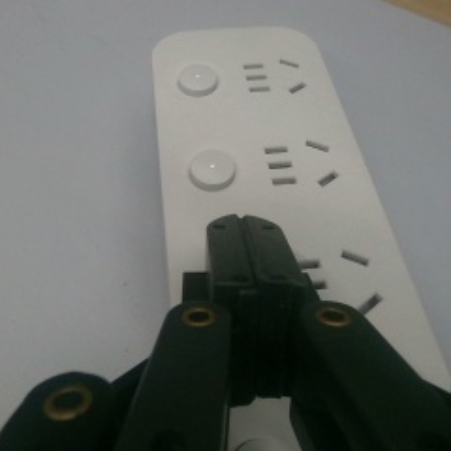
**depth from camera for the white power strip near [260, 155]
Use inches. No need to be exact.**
The white power strip near [260, 155] sits about 5 inches away.

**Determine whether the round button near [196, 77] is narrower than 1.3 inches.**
Yes.

